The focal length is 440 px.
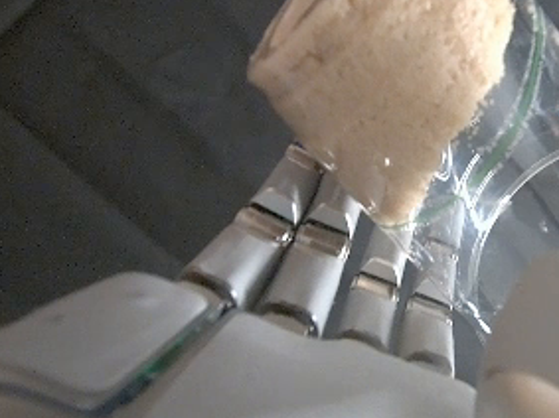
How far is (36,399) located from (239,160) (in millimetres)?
446

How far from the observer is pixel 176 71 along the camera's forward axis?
50.0 centimetres

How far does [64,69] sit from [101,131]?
5.7cm

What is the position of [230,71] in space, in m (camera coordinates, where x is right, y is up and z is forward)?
(-0.044, 0.132, 0.507)

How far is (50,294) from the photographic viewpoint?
0.477 meters

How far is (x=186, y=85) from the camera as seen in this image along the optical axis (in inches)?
19.72

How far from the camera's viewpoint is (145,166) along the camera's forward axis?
49.2 centimetres

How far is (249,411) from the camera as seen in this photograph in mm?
63

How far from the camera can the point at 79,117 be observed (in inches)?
19.16

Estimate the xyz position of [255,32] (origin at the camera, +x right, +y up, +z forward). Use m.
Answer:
(-0.018, 0.175, 0.513)

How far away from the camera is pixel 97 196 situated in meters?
0.486

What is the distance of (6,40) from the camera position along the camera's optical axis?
0.482m

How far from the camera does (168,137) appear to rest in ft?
1.629

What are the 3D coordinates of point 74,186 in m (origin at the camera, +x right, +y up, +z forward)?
(-0.177, 0.017, 0.484)

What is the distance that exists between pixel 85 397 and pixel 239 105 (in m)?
0.459
